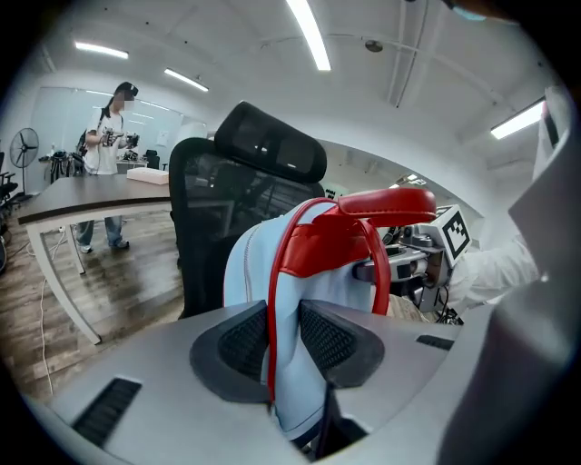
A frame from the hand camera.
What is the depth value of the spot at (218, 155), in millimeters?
around 304 mm

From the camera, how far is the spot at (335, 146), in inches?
around 103.0 in

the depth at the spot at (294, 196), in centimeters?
around 47.3 cm

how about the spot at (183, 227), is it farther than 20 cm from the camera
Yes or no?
yes

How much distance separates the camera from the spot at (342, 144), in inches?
around 95.0 in

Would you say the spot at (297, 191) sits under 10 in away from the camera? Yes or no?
no

